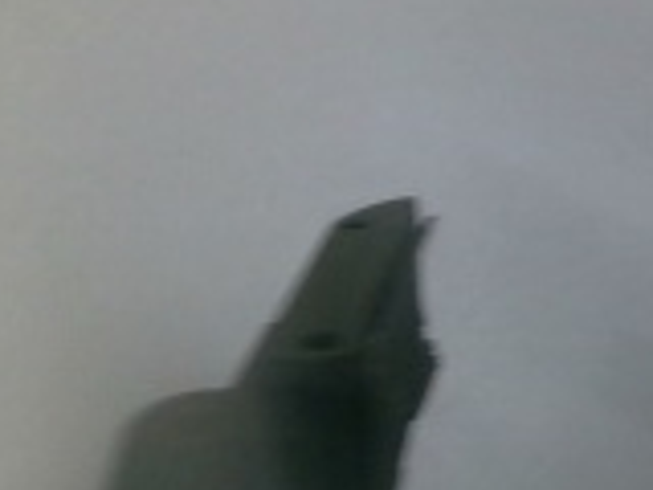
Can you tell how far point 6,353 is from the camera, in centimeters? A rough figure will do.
Around 16 cm.

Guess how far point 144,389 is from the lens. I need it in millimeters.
Around 152 mm.

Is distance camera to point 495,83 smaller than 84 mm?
No.

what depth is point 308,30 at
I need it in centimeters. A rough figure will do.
Around 17 cm.

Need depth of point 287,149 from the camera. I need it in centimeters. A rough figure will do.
Around 16 cm.

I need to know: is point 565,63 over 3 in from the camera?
Yes.

